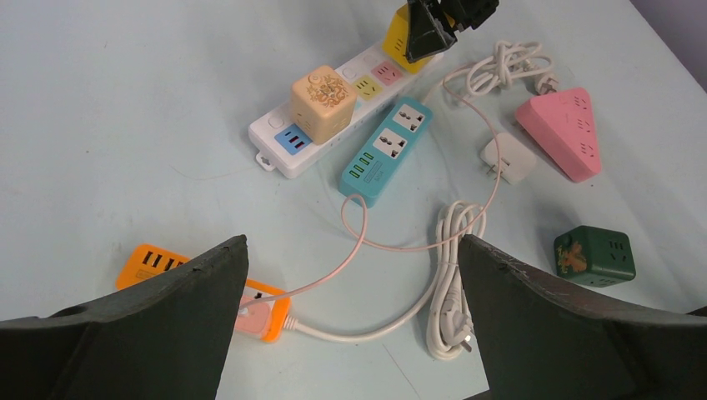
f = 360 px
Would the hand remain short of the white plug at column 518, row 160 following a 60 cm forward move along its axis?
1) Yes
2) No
2)
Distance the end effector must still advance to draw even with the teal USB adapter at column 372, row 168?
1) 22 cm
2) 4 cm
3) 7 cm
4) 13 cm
1)
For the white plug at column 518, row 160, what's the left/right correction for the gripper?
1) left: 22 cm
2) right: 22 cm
2)
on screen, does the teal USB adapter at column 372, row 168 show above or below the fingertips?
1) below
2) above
2)
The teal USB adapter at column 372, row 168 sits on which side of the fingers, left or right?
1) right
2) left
1)
